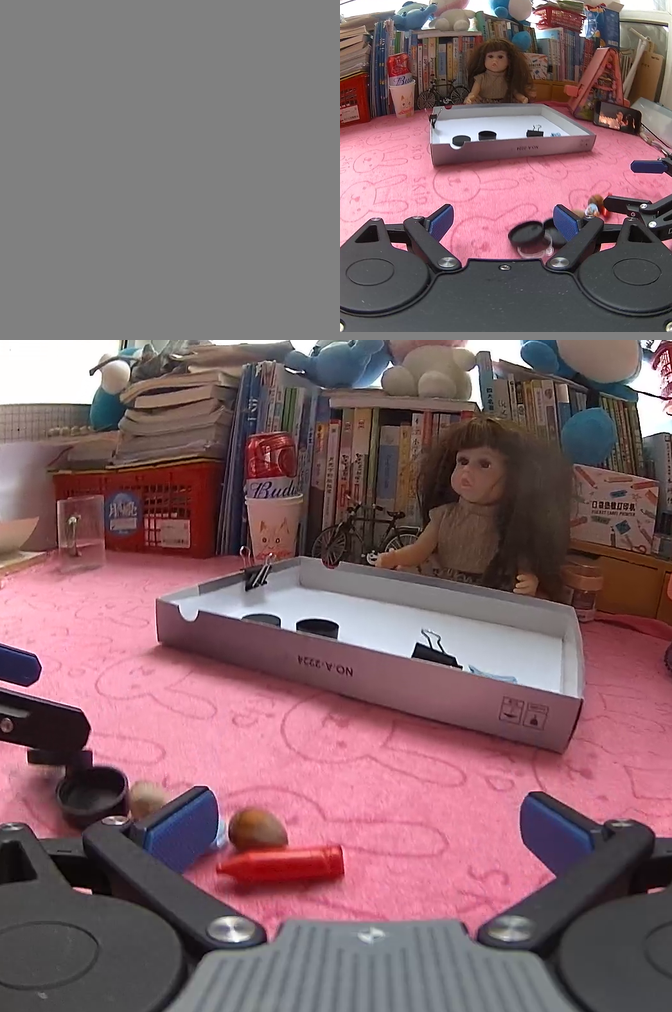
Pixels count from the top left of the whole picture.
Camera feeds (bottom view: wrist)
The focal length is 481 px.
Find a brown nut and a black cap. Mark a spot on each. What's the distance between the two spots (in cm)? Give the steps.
Brown nut: pixel (257, 828), depth ≈ 16.5 cm
Black cap: pixel (92, 794), depth ≈ 17.9 cm
Offset in the image plane ≈ 8.1 cm
Depth offset = 17.9 - 16.5 = 1.4 cm
Straight-line distance = sqrt(offset in the image plane^2 + depth offset^2) = sqrt(8.1^2 + 1.4^2) = 8.2 cm
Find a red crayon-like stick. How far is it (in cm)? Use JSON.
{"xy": [282, 864], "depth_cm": 15.7}
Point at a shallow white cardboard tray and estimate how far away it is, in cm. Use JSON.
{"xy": [365, 679], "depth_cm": 28.6}
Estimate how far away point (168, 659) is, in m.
0.320
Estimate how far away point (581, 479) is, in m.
0.522
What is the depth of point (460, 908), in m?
0.156
